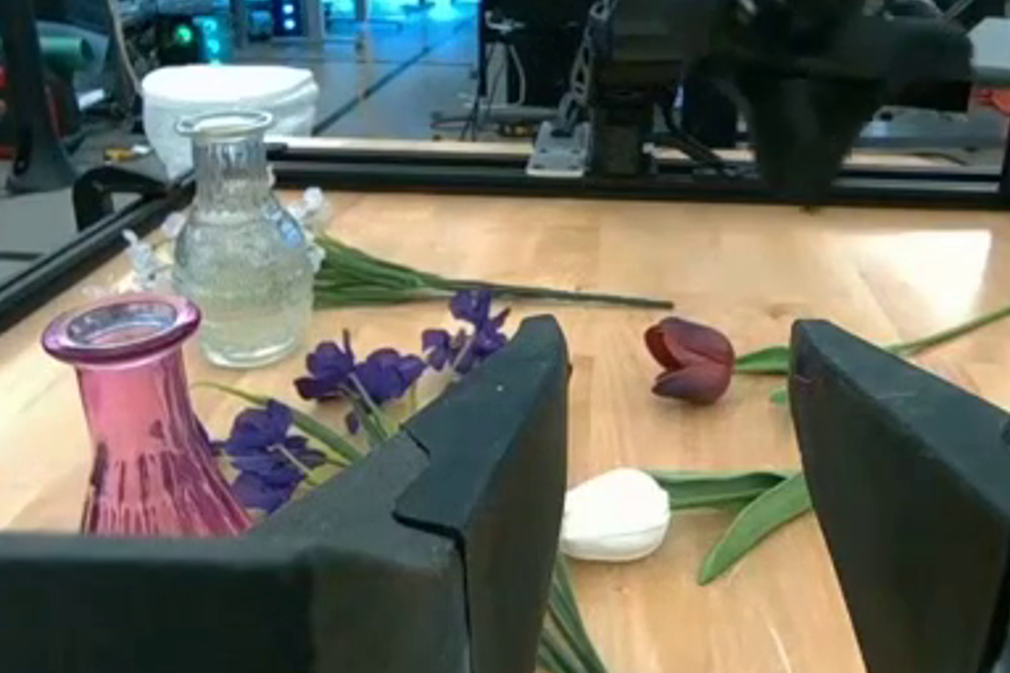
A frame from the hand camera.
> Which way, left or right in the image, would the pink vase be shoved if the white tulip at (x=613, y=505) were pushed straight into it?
left
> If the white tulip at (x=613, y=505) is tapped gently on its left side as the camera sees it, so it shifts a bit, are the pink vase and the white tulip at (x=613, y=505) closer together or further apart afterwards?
further apart
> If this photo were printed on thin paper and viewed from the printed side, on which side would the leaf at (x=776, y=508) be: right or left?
right
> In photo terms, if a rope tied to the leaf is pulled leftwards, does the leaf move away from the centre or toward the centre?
toward the centre
